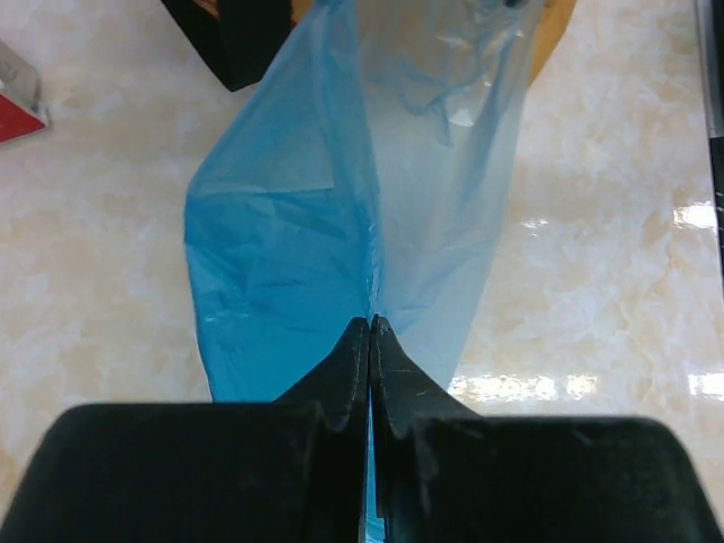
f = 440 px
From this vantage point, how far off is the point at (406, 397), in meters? 0.082 meters from the camera.
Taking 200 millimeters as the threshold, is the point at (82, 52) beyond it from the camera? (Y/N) Y
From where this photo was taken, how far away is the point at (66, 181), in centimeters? That's 29.4 centimeters.
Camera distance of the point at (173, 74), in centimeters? Looks like 30.4 centimeters.
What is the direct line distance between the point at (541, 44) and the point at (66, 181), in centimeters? Around 32.5 centimeters.
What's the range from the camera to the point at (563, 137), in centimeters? About 29.7 centimeters from the camera.
